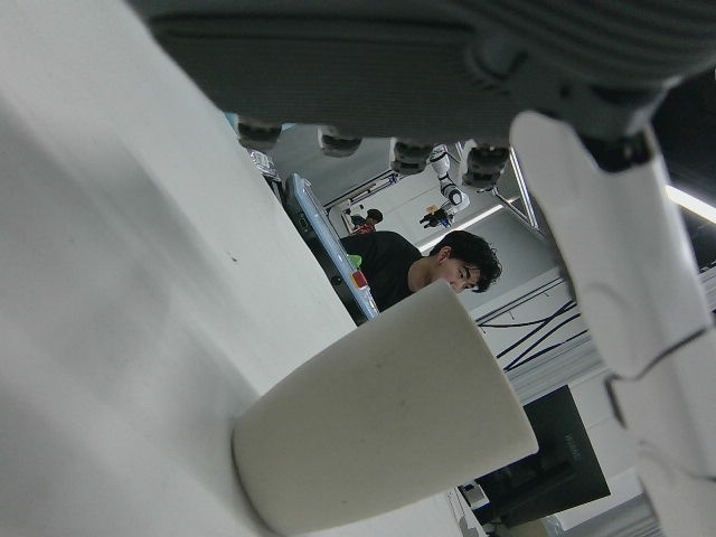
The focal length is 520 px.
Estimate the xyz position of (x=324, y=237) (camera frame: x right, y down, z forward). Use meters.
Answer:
(-0.055, -0.045, 0.823)

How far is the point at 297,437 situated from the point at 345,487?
25mm

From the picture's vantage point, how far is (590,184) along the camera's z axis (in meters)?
0.074

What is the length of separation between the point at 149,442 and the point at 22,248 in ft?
0.223

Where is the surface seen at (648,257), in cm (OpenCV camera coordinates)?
(4.1, -0.1, 7.4)

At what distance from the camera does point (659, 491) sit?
8.9 centimetres

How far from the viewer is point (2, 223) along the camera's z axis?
145 millimetres

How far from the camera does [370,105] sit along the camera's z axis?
0.276 feet

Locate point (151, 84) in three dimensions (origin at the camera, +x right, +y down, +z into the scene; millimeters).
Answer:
(-147, -129, 366)

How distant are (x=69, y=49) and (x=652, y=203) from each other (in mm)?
276

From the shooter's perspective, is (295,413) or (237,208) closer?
(295,413)

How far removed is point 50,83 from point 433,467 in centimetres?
21.7

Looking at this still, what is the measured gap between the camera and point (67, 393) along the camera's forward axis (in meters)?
0.136

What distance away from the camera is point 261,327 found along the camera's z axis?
32.3 centimetres

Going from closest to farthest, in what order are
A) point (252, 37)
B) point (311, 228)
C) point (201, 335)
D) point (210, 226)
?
point (252, 37)
point (201, 335)
point (210, 226)
point (311, 228)

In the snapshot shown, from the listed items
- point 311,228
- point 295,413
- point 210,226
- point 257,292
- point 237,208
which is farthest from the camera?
point 311,228

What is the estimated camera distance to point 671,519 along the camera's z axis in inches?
3.50

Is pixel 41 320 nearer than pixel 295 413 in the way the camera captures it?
Yes

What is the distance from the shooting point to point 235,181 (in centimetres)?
46.7

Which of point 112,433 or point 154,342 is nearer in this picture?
point 112,433

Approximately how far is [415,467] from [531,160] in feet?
0.436

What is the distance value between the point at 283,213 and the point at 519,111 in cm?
57.6

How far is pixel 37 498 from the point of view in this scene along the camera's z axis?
11.2 cm
